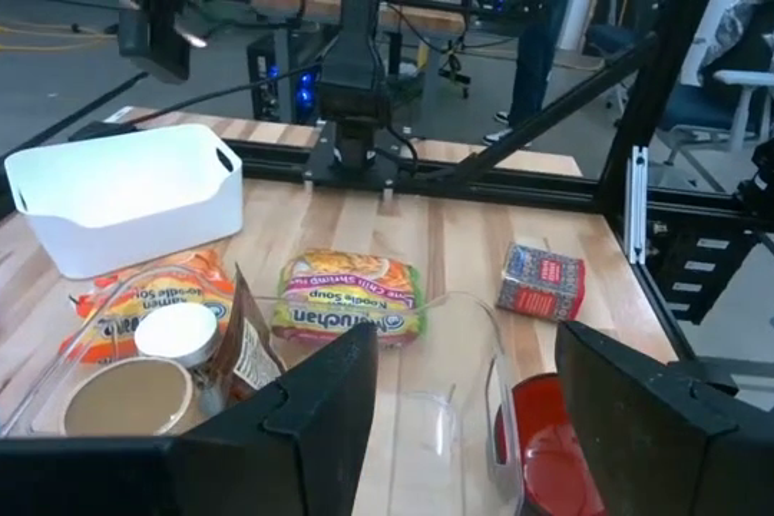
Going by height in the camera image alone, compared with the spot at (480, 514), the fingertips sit higher.
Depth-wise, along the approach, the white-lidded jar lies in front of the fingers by 14.6 cm.
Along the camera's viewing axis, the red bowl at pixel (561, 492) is 30.9 cm out.
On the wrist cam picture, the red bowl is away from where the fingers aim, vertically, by 19.4 cm down.
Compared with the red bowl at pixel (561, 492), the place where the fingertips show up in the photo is higher.
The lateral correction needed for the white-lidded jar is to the left.
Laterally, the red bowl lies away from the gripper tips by 7.6 cm to the right.
